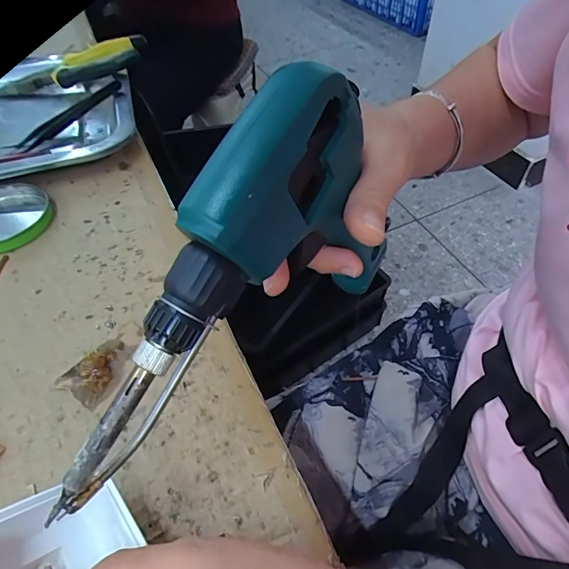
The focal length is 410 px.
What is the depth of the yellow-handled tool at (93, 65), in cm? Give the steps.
Opposite edges: (51, 78), (147, 43)
Real size across the line of sight ≈ 10.1 cm
Size in pixels = √((147 - 51)² + (78 - 43)²) = 102 px
Depth = focal length × real size / size in pixels = 410 × 10.1 / 102 = 40.6 cm
